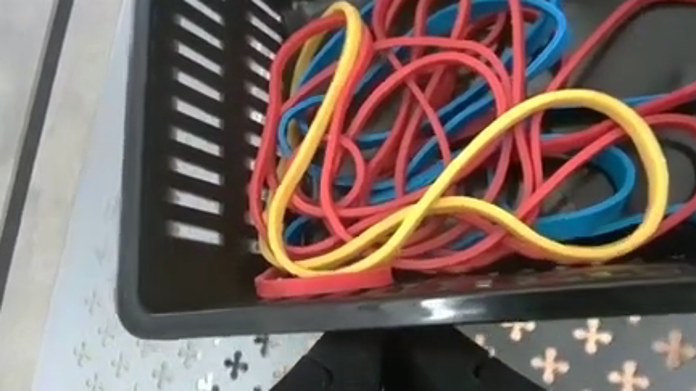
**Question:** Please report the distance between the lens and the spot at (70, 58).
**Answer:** 1.67 m.

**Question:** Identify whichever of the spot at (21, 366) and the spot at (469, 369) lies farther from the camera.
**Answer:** The spot at (21, 366).

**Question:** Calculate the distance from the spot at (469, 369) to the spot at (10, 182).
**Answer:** 1.93 m.

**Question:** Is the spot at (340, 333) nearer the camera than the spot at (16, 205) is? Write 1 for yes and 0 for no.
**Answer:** 1

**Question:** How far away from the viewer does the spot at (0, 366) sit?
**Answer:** 1.51 m.

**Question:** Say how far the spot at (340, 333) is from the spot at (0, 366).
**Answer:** 1.84 m.

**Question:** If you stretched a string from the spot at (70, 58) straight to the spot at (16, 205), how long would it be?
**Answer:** 0.50 m.

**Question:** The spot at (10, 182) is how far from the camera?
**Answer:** 1.65 m.

